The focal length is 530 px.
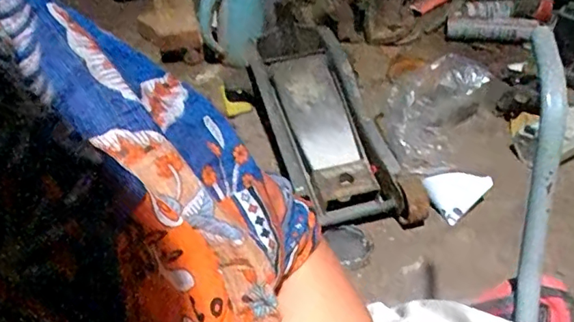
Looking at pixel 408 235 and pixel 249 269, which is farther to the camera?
pixel 408 235

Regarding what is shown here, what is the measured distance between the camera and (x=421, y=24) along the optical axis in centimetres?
152.2

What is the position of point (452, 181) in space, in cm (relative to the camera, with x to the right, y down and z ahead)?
(32.5, 4.1, 104.4)

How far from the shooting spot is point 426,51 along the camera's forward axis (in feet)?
4.657

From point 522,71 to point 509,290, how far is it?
0.883 metres

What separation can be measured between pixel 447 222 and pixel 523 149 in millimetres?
259

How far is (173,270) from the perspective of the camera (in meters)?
0.235

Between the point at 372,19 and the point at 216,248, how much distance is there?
1.278 meters

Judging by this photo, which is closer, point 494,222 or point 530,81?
point 494,222

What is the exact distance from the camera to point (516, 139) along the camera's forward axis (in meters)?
1.189

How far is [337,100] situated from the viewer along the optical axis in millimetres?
1148

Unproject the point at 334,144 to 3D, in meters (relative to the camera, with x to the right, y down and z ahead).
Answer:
(0.100, -0.035, 1.119)

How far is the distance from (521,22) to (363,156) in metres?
0.599

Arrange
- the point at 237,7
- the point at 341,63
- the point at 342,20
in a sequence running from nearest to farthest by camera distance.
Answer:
1. the point at 341,63
2. the point at 237,7
3. the point at 342,20

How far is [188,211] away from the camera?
244 millimetres

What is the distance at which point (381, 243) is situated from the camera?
1027 mm

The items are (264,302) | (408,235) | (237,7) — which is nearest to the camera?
(264,302)

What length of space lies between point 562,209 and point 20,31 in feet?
3.634

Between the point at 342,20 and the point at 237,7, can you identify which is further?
the point at 342,20

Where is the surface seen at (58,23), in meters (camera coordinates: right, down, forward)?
(-0.096, -0.058, 0.223)

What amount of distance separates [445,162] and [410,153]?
76 mm

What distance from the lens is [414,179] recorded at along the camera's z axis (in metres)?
1.073

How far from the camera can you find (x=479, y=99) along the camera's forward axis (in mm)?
1217
